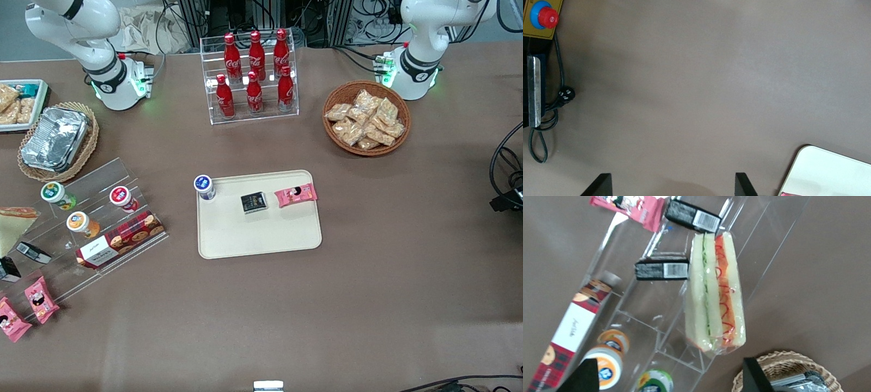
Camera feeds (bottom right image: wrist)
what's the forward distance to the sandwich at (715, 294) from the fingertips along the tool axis 11.4 cm
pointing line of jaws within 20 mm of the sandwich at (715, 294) no
